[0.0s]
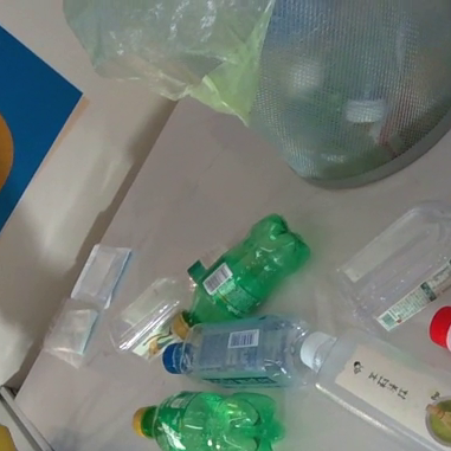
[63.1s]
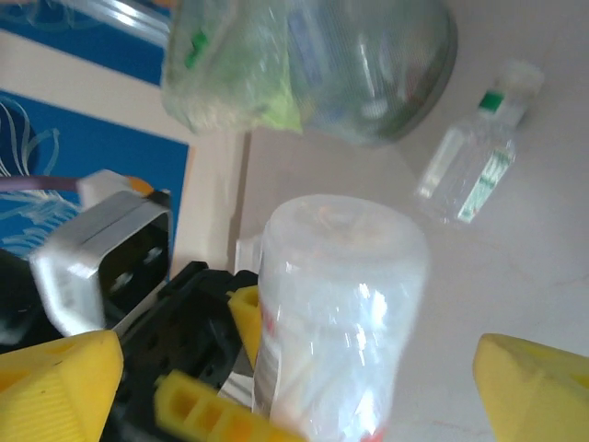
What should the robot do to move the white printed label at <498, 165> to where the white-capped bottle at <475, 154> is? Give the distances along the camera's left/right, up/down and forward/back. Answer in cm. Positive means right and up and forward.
(-2.3, 1.1, 0.0)
